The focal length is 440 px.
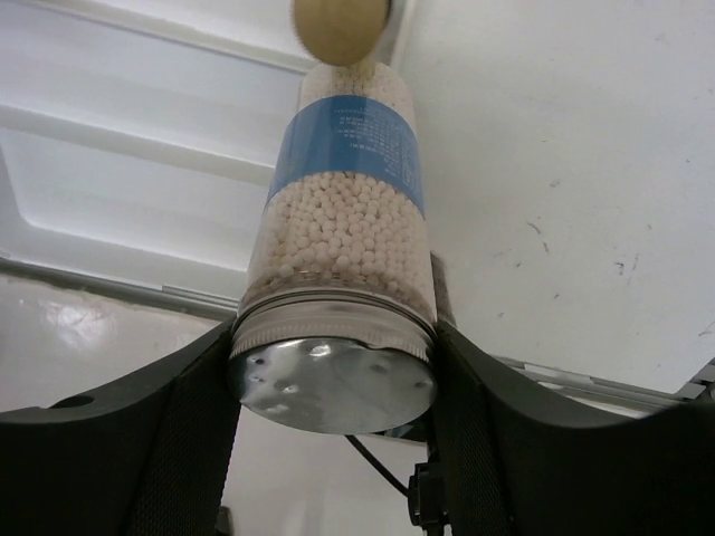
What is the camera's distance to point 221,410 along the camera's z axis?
0.12 m

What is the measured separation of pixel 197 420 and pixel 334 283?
4.4cm

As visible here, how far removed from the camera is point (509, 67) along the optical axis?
277mm

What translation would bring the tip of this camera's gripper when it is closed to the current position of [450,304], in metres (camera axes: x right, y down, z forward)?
(0.089, 0.010, 0.241)

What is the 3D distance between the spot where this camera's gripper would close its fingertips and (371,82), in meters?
0.10

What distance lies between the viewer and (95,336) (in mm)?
433

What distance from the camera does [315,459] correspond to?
548 millimetres

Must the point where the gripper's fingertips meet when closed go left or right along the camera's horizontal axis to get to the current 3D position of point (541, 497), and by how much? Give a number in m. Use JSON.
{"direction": "right", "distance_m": 0.032}

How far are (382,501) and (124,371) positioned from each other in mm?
384

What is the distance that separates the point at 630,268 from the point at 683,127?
0.12 meters

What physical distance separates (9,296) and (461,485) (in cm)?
46.8

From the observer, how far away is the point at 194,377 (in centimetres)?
9.8

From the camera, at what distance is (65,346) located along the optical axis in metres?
0.44

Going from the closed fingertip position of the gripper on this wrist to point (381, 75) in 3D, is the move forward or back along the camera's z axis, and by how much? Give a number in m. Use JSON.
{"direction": "forward", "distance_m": 0.035}

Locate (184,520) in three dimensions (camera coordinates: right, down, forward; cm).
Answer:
(-3.7, 5.3, 9.3)

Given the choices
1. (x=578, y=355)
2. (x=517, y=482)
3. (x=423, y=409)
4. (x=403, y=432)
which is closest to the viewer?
(x=517, y=482)

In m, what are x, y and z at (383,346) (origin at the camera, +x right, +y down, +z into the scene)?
(0.006, 0.016, 0.100)

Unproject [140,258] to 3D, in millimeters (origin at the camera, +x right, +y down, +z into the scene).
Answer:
(-182, -14, 364)

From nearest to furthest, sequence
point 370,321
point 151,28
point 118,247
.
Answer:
point 370,321 → point 151,28 → point 118,247

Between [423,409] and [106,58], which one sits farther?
[106,58]

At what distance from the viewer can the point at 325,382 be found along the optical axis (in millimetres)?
109

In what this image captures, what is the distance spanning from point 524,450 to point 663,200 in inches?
13.45

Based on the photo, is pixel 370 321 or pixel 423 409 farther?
pixel 423 409

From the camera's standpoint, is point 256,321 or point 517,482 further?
point 256,321

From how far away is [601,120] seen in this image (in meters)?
0.29

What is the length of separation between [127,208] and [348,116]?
0.26 meters

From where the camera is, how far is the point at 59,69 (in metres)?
0.28
